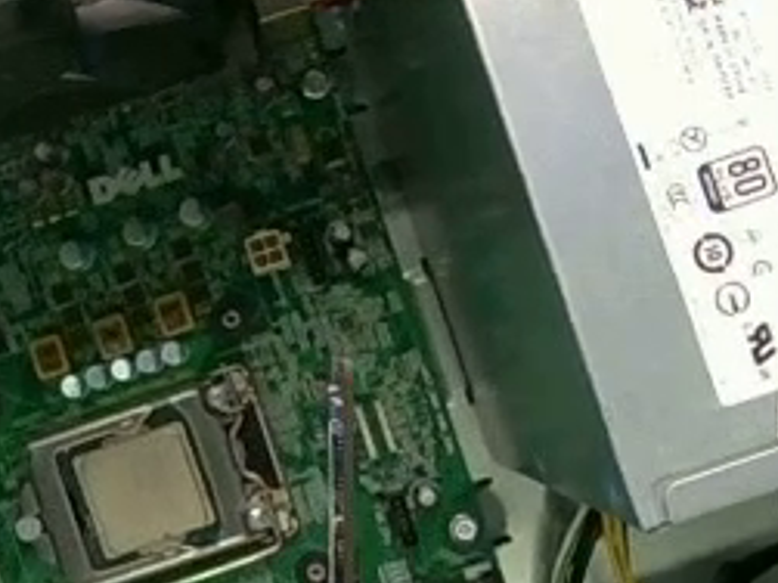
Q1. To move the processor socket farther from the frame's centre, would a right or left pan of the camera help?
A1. right

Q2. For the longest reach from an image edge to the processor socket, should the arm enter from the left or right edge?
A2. right

